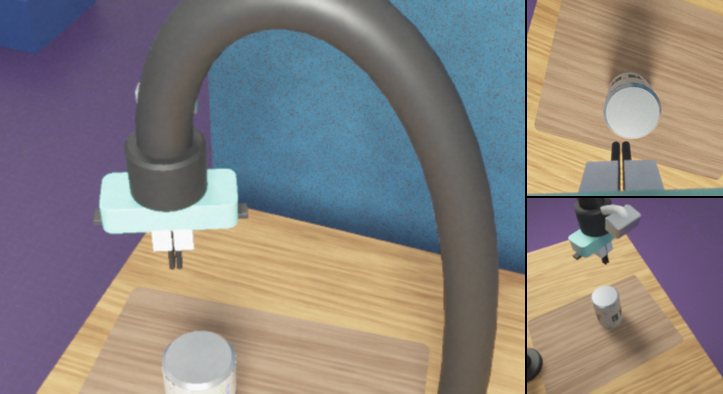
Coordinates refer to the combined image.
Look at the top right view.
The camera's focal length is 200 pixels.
Prompt: How far does the hand need to go straight ahead to be even with the can?
Response: 11.8 cm

Prompt: Is the can on the left or right of the gripper as seen in the photo?
Response: right

